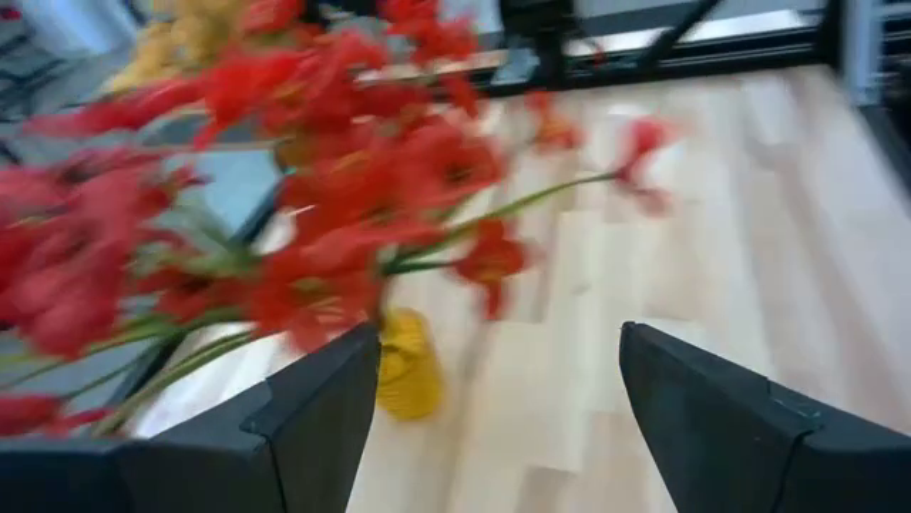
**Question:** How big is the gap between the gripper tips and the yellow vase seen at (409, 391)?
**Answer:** Around 26.4 cm to the yellow vase seen at (409, 391).

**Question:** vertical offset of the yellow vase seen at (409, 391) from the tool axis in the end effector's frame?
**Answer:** The TCP, moving up or down in the gripper frame to center on the yellow vase seen at (409, 391), needs to go 16.1 cm down.

